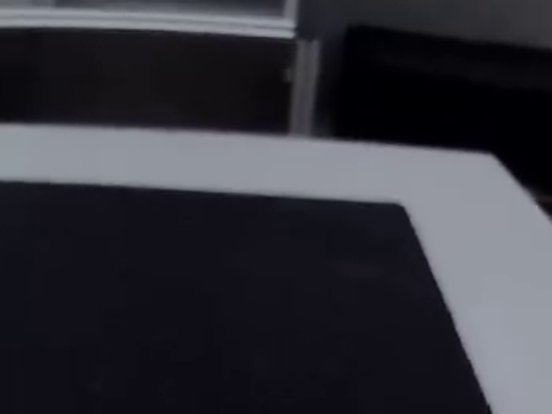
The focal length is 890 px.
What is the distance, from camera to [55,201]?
0.834 metres

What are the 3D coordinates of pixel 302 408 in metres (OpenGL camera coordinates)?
(0.016, -0.123, -0.535)

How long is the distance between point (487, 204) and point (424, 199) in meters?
0.074

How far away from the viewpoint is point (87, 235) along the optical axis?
0.765m

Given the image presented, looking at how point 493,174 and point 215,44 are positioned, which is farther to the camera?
point 215,44

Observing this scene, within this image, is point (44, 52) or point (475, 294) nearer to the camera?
point (475, 294)

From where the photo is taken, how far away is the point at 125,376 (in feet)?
1.801

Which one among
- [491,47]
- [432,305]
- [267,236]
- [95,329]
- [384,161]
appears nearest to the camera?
[95,329]

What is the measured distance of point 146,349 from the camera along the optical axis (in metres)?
0.584

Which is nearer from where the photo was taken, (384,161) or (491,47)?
(384,161)

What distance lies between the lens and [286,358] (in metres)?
0.591

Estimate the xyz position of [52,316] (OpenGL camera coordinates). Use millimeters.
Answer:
(-159, -76, -612)

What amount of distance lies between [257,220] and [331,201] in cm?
10.9

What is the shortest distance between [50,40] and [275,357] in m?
1.221

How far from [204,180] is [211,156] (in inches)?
3.45

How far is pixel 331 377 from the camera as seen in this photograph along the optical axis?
57.5 cm

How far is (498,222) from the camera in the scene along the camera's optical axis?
92.1 centimetres

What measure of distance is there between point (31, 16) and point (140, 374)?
129.5cm

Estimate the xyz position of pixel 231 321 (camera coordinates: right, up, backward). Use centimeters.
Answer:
(-3.2, -8.2, -63.7)

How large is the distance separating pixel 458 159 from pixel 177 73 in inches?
27.49

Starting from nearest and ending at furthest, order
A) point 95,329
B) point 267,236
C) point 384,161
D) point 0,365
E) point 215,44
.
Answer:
point 0,365
point 95,329
point 267,236
point 384,161
point 215,44

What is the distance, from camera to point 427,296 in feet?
2.342

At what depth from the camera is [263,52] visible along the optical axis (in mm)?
1658
